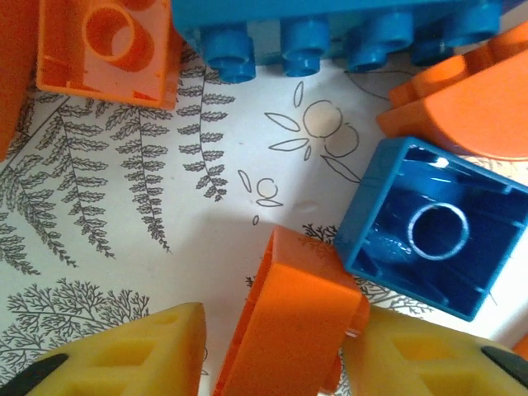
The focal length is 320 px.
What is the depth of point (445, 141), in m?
0.061
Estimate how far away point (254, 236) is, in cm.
9.5
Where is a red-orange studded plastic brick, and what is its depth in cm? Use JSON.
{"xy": [107, 49], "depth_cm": 8.3}
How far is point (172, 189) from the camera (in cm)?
9.4
